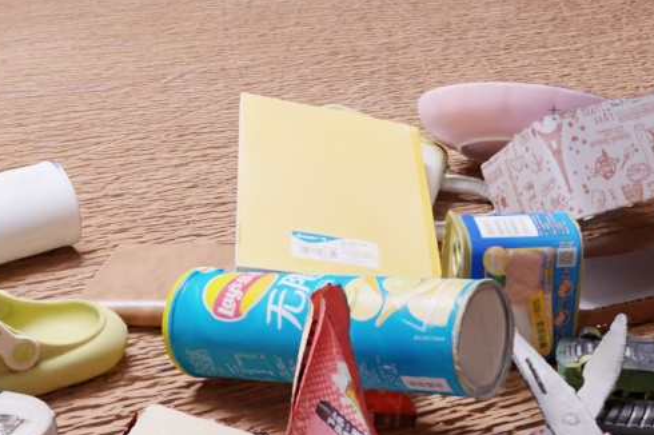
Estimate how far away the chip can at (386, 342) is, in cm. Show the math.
Edge pixels: (161, 324), (513, 342)
Physical size across the view ≈ 21.2 cm
Size in the image = √((513 − 161)² + (342 − 324)²) = 352 px
Focal length ≈ 1220 px
Distance = focal length × physical size ÷ size in the image = 1220 × 21.2 ÷ 352 = 73.5 cm
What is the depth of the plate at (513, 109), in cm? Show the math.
Edge pixels: (418, 100), (603, 100)
Physical size across the view ≈ 15.7 cm
Size in the image = 603 − 418 = 185 px
Distance = focal length × physical size ÷ size in the image = 1220 × 15.7 ÷ 185 = 103.5 cm
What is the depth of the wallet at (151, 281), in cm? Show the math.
Edge pixels: (96, 272), (232, 267)
Physical size across the view ≈ 9.8 cm
Size in the image = √((232 − 96)² + (272 − 267)²) = 136 px
Distance = focal length × physical size ÷ size in the image = 1220 × 9.8 ÷ 136 = 87.9 cm
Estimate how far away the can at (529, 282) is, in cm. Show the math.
Edge pixels: (545, 212), (545, 356)
Physical size across the view ≈ 9.5 cm
Size in the image = 356 − 212 = 144 px
Distance = focal length × physical size ÷ size in the image = 1220 × 9.5 ÷ 144 = 80.5 cm
